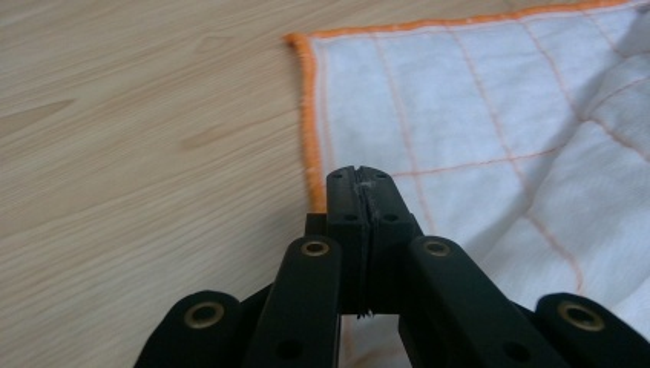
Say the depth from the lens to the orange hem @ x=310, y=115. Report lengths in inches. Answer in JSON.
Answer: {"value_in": 6.3}
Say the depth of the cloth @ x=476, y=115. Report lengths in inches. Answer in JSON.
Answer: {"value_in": 6.4}
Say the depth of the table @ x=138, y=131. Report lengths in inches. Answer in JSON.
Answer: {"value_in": 6.0}
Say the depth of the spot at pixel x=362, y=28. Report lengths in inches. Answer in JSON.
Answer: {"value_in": 7.6}
